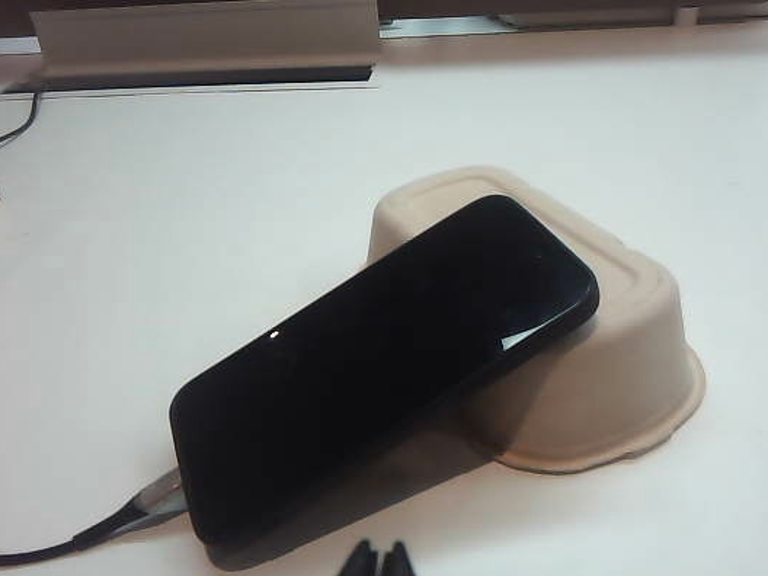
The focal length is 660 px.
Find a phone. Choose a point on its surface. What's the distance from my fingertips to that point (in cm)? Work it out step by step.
Where the fingertips would meet: pixel (382, 569), depth: about 9.6 cm
Phone: pixel (288, 416), depth: about 23.7 cm
Ahead = object depth - fingertip depth = 23.7 - 9.6 = 14.1 cm
Right of the fingertips: about -4.7 cm
Down from the fingertips: about 0.0 cm
Straight-line distance = sqrt(ahead^2 + right^2 + down^2) = sqrt(14.1^2 + (-4.7)^2 + 0.0^2) = 14.9 cm
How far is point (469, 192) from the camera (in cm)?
33.2
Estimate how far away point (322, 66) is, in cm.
67.3
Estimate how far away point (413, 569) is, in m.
0.222
